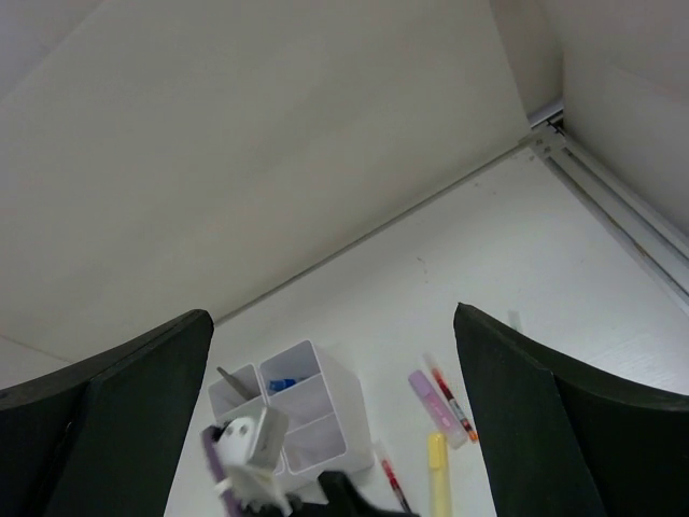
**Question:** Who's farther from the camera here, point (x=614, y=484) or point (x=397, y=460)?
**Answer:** point (x=397, y=460)

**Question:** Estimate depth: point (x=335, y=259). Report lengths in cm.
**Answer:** 87.7

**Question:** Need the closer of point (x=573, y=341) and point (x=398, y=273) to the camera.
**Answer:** point (x=573, y=341)

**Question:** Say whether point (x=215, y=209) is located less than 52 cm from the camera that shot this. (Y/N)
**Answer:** N

